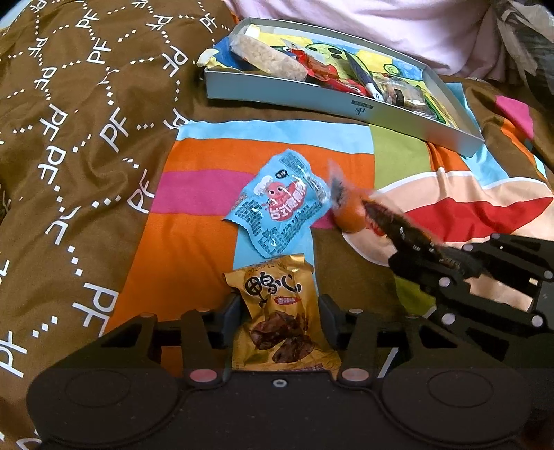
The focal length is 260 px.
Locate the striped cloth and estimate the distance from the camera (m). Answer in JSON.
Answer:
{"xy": [194, 222], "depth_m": 0.187}

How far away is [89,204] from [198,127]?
5.40 inches

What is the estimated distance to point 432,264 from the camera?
0.139 m

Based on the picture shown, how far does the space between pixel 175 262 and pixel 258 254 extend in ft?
0.196

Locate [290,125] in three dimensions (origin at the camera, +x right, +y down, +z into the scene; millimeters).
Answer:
(10, -116, 248)

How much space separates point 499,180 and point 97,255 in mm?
439

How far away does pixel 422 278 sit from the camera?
0.458 feet

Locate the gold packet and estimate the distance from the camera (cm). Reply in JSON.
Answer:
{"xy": [277, 312], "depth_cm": 14.6}

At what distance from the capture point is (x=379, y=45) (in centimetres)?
35.1

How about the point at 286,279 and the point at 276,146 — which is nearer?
the point at 286,279

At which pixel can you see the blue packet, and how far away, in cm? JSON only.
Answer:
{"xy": [277, 204], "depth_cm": 19.7}

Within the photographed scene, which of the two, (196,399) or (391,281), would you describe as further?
(391,281)

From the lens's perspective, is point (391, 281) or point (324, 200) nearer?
point (391, 281)

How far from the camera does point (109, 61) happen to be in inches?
7.12

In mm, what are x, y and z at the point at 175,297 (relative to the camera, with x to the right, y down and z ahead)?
(-65, 37, 150)

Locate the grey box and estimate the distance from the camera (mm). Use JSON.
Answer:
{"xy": [346, 104], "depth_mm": 238}

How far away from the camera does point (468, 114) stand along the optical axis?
271 millimetres

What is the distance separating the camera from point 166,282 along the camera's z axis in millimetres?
154

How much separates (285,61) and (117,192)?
19.7cm

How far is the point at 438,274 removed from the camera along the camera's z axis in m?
0.132

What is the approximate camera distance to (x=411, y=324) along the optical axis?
83 millimetres
